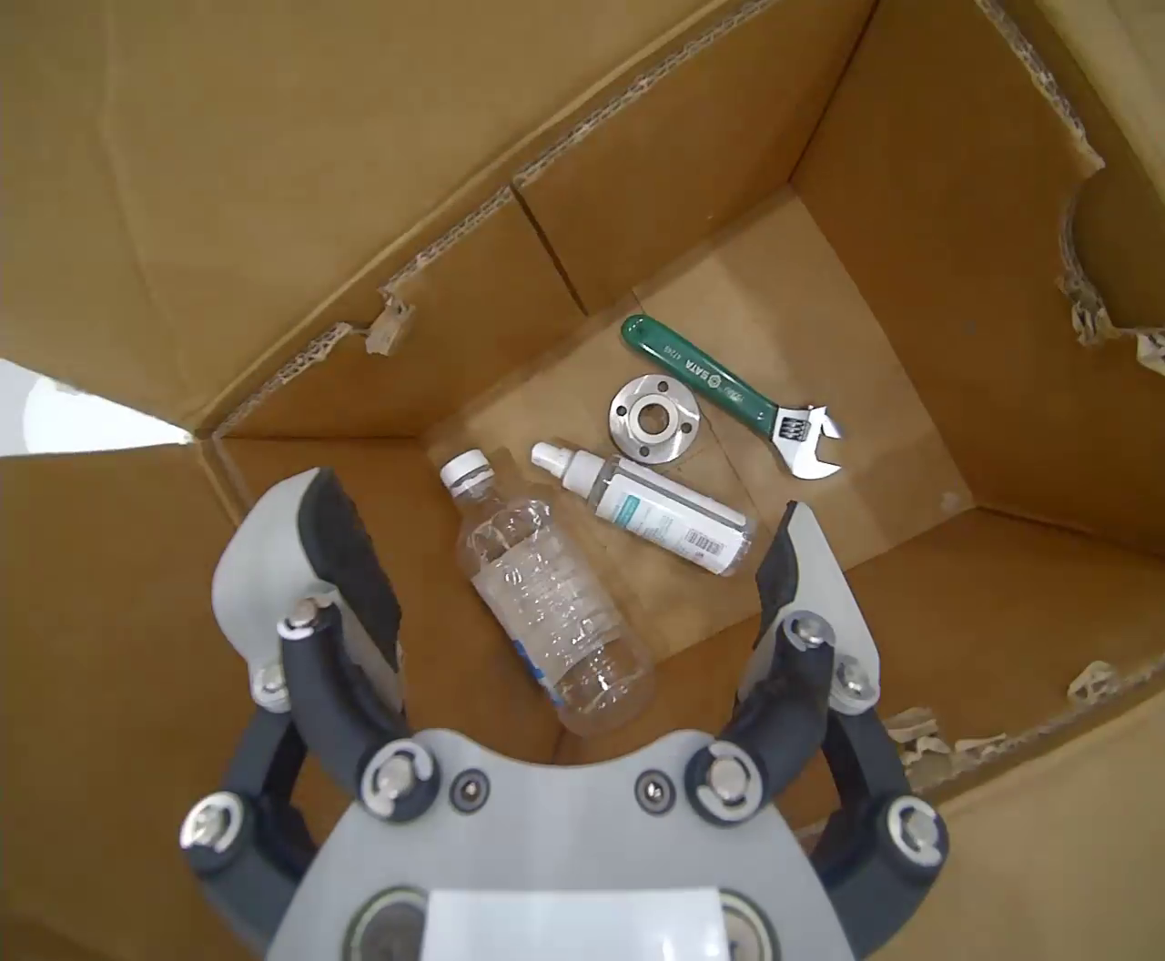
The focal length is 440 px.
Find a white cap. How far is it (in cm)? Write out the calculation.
Location: (465, 470)
Endpoints: (443, 483), (482, 453)
Size in pixels = sqrt((482 - 443)**2 + (483 - 453)**2) = 49 px
Actual size ~ 3.1 cm
Distance = focal length * actual size / size in pixels = 440 * 3.1 / 49 = 27.8 cm
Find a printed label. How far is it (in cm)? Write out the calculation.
Location: (666, 512)
Endpoints: (609, 486), (740, 549)
Size in pixels = sqrt((740 - 609)**2 + (549 - 486)**2) = 145 px
Actual size ~ 8.3 cm
Distance = focal length * actual size / size in pixels = 440 * 8.3 / 145 = 25.2 cm
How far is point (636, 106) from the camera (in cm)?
13.7
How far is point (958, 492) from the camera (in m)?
0.25
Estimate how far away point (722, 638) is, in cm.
27.7
